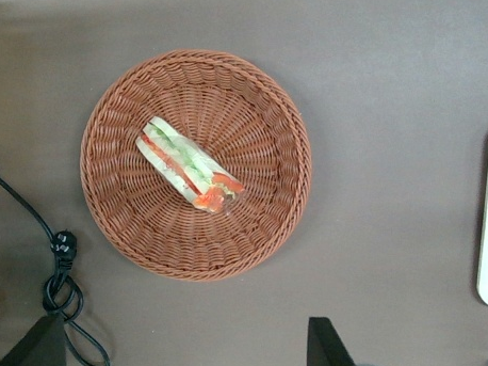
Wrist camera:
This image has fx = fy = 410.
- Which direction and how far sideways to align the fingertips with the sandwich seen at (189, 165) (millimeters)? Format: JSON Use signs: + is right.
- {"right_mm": -21}
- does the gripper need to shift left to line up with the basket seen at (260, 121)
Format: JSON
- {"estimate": false}
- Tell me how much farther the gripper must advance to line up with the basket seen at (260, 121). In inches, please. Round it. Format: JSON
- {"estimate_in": 16}
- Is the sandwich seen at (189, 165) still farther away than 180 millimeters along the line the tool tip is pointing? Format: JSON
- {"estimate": true}
